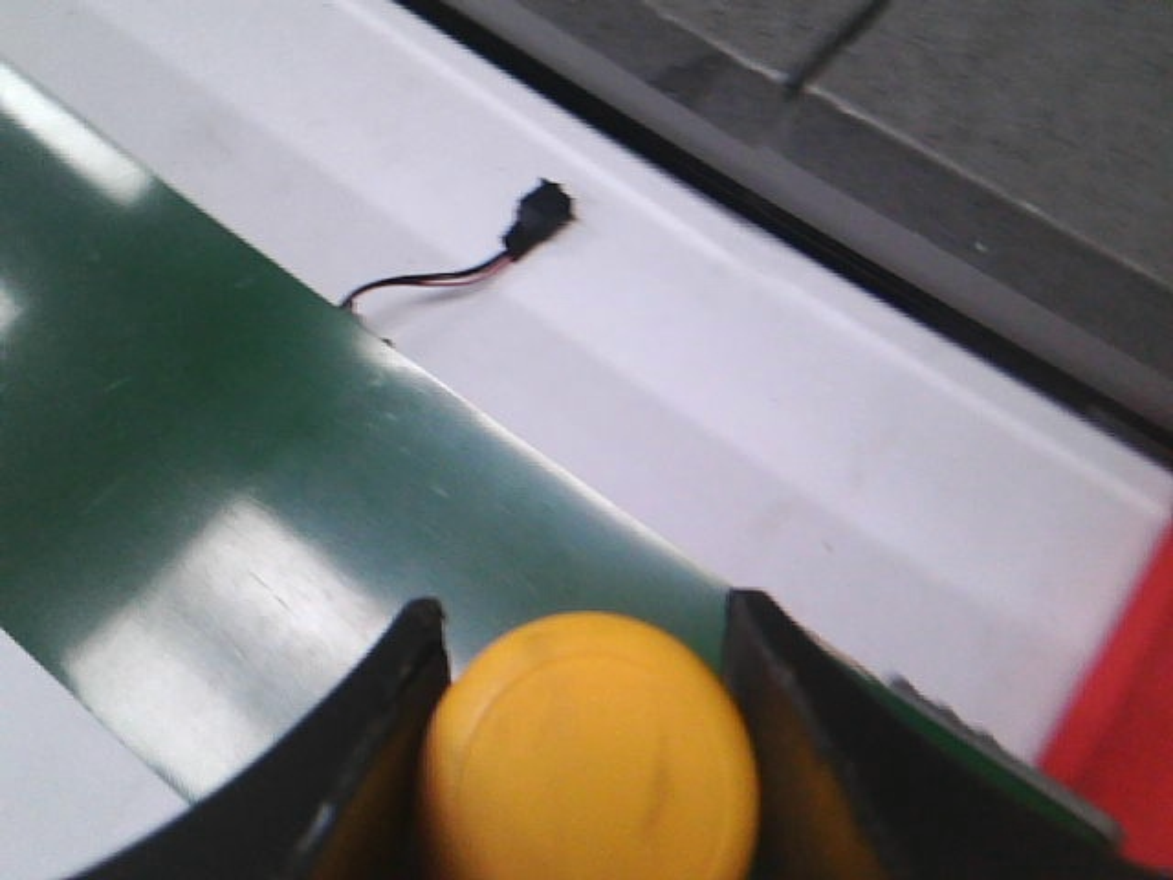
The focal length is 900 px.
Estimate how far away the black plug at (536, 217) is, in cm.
42.2
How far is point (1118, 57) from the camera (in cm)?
34.8
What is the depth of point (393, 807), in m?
0.087
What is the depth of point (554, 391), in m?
0.391
